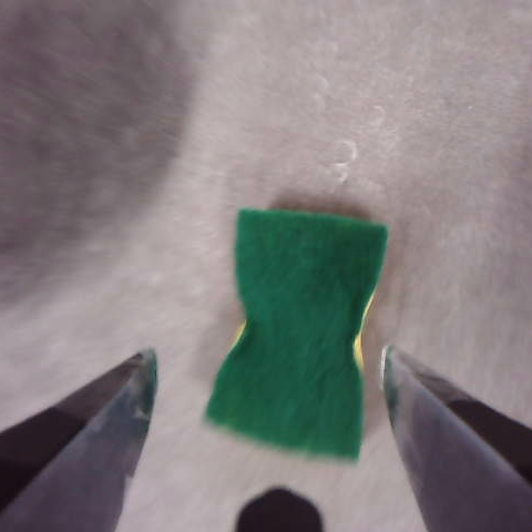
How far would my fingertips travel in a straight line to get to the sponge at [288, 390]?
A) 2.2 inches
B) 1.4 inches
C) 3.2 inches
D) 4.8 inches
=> C)
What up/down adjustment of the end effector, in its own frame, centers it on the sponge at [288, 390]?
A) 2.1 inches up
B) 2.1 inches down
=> B)
